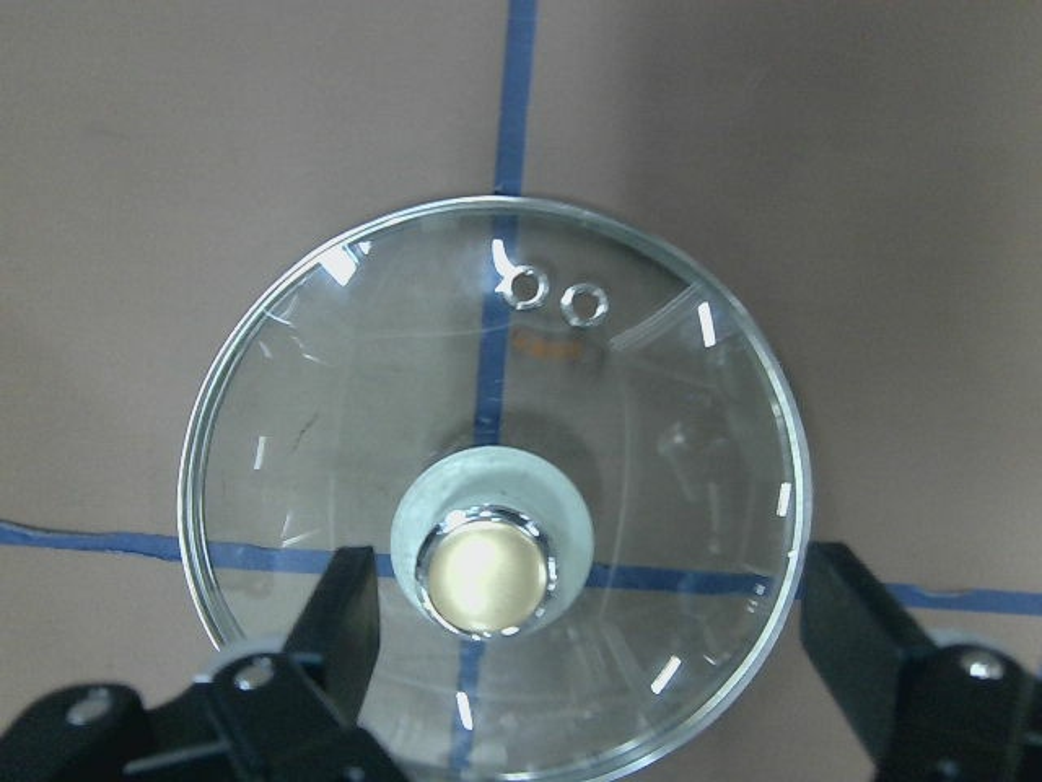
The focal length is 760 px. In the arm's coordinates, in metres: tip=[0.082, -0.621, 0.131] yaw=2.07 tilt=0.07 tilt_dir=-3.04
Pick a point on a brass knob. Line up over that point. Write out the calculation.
Brass knob: pixel (485, 571)
Where the gripper would land: (563, 443)
Gap right in the image ≈ -0.025 m
Gap up in the image ≈ -0.021 m
Image right, in the arm's axes = (cos(yaw), sin(yaw)) = (cos(2.07), sin(2.07)) = (-0.479, 0.878)
Image up, in the arm's axes = (-sin(yaw), cos(yaw)) = (-0.878, -0.479)
Move = gap right × image right + gap up × image up = -0.025 × (-0.479, 0.878) + (-0.021) × (-0.878, -0.479) = (0.030, -0.012) m
New position = tip + move = (0.082, -0.621) + (0.030, -0.012) = (0.112, -0.633) m
Distance to move = √(0.030² + (-0.012)²) = 0.032 m
Lined up before the move (within 0.02 m)? 0.032 ≥ 0.02, so no
